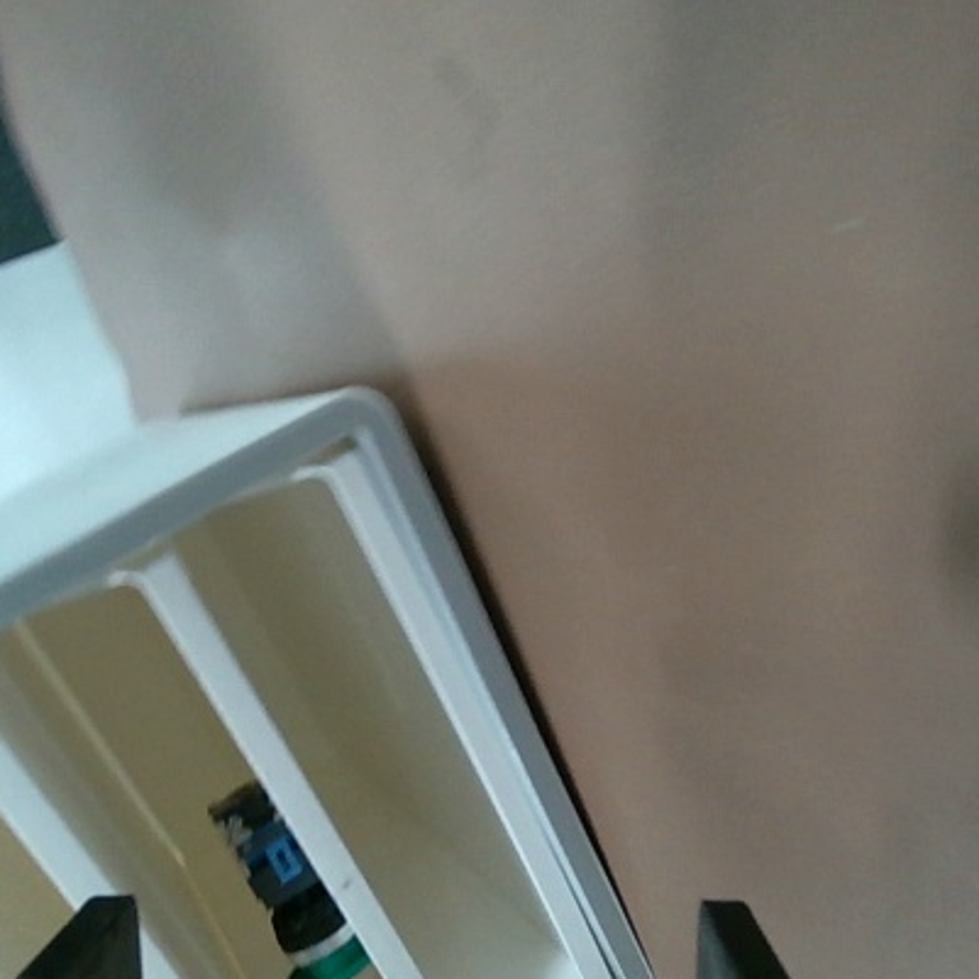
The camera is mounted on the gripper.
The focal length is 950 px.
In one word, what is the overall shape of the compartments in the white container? Rectangular
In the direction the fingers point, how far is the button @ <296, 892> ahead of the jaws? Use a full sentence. The forward distance from the fingertips along the gripper's pointing direction to the button @ <296, 892> is 174 mm.
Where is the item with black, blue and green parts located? It is inside a compartment of the white divided container.
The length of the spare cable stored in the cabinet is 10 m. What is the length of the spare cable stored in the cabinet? The spare cable stored in the cabinet is 10 m long.
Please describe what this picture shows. The picture shows a white divided container holding a component with black, blue and green parts, beside a broad brown surface, with dark gripper tips at the bottom edge.
